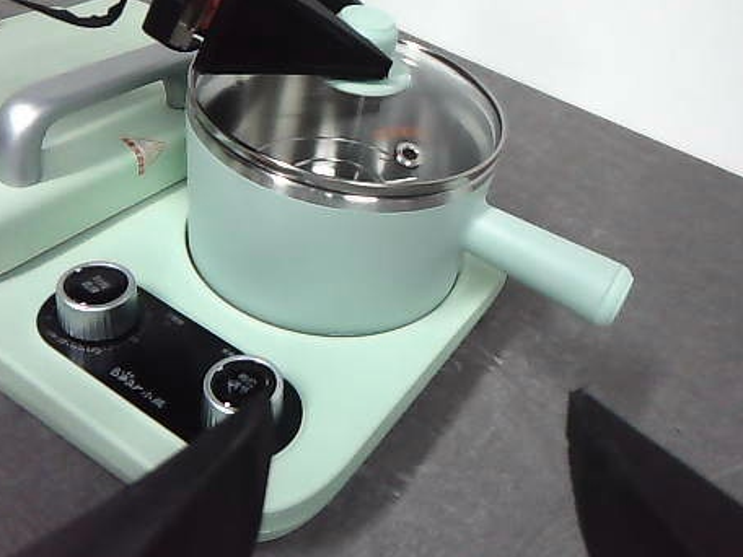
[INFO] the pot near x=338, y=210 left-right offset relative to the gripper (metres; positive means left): 0.036
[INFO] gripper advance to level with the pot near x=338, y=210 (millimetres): 200
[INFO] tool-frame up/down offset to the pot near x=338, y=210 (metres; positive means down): 0.031
